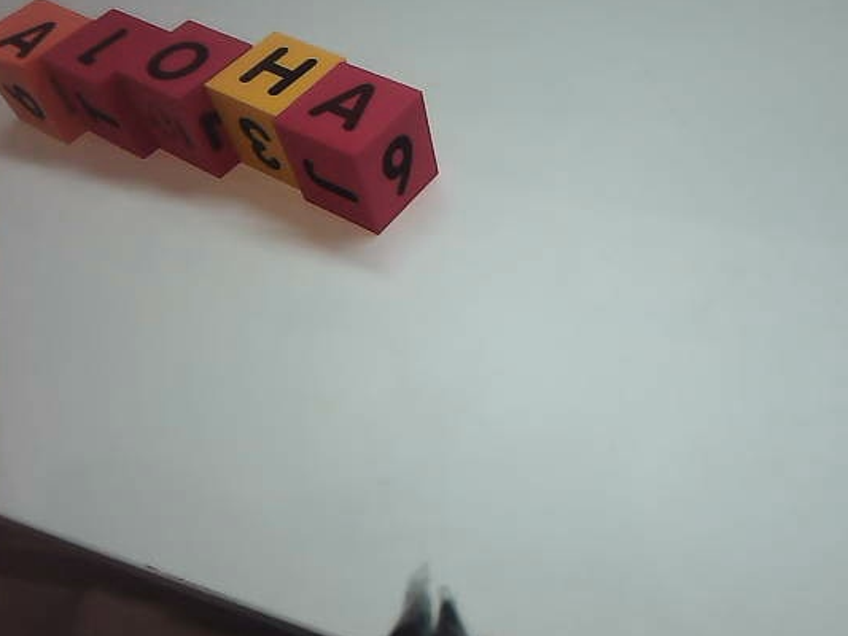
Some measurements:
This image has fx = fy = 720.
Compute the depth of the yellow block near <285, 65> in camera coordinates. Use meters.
Roughly 0.36 m from the viewpoint.
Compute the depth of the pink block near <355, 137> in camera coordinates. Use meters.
Roughly 0.32 m from the viewpoint.
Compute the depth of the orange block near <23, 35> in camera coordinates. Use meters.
Roughly 0.39 m from the viewpoint.
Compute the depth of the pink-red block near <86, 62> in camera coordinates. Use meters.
Roughly 0.37 m from the viewpoint.
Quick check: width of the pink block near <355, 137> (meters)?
Close to 0.08 m.
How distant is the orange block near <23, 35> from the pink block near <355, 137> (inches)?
Roughly 9 in in a straight line.
